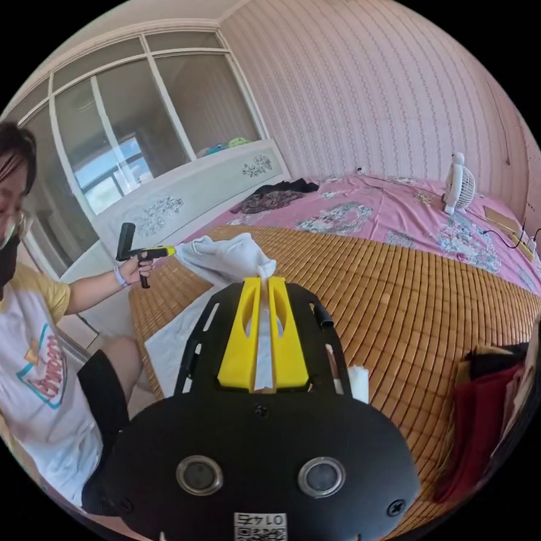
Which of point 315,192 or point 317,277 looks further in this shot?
point 315,192

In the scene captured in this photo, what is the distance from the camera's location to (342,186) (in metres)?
1.204

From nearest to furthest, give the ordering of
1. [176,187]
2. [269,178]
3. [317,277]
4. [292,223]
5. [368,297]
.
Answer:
1. [368,297]
2. [317,277]
3. [292,223]
4. [176,187]
5. [269,178]

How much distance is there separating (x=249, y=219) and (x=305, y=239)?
55.0 centimetres

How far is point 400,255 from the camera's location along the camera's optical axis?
1.594ft

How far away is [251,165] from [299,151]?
1.899 feet

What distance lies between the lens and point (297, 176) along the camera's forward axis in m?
1.855

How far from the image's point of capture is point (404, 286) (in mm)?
393

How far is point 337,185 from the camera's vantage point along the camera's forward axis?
1260 mm

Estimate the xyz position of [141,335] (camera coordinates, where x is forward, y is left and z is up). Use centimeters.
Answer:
(54.8, 52.6, -25.9)

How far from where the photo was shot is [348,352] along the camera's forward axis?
32.0cm

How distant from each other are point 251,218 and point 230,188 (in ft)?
1.724

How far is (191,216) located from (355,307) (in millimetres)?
1327

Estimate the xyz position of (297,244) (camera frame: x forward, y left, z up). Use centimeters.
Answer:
(72.1, -11.4, 10.9)

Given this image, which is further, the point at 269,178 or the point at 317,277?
the point at 269,178

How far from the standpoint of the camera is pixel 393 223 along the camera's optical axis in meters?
0.636

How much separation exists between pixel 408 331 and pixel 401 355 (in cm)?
6.1

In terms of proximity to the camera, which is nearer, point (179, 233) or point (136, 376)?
point (136, 376)

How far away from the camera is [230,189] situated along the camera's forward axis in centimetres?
145.1

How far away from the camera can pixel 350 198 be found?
0.986 meters

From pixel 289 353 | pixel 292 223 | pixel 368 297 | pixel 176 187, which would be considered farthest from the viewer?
pixel 176 187

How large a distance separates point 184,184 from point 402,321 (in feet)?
5.048

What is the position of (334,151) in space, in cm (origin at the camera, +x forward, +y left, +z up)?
(140.6, -64.0, 118.0)
